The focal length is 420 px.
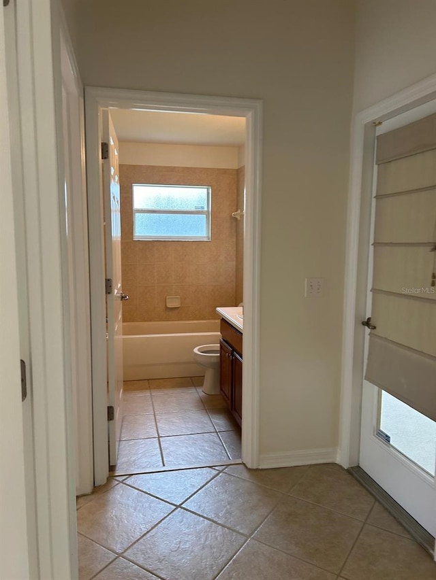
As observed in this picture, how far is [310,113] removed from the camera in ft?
7.91

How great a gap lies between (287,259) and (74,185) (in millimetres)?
1237

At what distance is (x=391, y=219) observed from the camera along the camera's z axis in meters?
2.21

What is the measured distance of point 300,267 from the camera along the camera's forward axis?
250 cm

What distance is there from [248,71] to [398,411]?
2015mm

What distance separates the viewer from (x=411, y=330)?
6.72ft

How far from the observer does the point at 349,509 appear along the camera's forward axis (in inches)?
85.9

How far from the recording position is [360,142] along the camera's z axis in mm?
2379

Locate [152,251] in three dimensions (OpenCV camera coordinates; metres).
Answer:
(-0.76, -0.44, 4.88)

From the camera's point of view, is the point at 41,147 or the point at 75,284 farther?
the point at 75,284

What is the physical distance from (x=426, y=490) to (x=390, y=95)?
1.93m

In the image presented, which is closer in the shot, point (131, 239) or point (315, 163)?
point (315, 163)

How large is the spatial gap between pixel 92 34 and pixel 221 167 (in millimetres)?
2908

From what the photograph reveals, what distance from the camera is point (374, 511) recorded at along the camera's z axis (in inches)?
85.1

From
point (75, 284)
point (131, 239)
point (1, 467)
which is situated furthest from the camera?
point (131, 239)

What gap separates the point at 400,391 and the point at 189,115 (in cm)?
282

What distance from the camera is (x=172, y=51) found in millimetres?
2227

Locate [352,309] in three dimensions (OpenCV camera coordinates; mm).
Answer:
(791, 116, 2479)

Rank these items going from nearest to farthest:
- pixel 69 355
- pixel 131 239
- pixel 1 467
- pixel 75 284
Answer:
pixel 1 467 < pixel 69 355 < pixel 75 284 < pixel 131 239

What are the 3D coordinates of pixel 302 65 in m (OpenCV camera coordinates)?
(0.48, -1.26, 2.37)

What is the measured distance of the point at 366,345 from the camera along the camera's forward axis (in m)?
2.48

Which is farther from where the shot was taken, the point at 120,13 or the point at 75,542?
the point at 120,13

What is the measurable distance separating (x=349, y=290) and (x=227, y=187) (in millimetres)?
2846
